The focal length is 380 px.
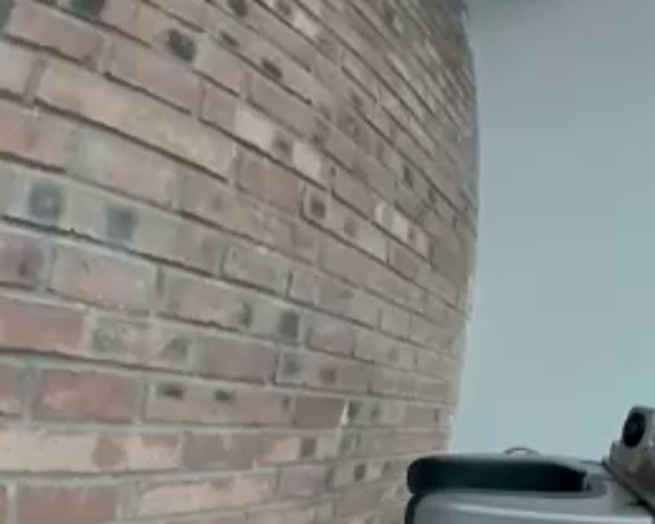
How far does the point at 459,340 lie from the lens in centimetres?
104.6

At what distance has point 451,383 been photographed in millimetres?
1011

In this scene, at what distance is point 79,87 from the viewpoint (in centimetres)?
33.4

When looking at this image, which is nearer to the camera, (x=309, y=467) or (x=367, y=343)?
(x=309, y=467)

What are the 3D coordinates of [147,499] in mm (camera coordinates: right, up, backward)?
(-191, -263, -337)

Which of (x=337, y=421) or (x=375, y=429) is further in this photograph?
(x=375, y=429)

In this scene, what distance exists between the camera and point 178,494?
0.368 metres

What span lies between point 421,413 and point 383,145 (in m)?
0.586

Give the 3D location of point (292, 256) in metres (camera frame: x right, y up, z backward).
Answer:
(-0.049, 0.008, -0.547)

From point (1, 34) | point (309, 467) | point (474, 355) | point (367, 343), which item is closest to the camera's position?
point (1, 34)

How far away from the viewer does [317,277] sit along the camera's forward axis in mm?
590

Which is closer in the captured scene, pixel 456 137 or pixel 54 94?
pixel 54 94

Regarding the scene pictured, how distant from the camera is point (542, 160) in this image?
1144 millimetres

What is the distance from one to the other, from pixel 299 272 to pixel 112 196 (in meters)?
0.283

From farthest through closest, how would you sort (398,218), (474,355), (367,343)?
(474,355) > (398,218) > (367,343)

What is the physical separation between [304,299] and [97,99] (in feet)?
1.214

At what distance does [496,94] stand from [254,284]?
1175mm

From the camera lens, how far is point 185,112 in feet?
1.415

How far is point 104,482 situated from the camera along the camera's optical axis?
0.989 ft

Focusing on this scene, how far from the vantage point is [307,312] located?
0.565 m

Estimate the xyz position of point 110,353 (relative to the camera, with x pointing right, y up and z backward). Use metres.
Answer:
(-0.212, -0.084, -0.328)

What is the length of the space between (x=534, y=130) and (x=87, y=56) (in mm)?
1214

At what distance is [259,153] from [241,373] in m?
0.291
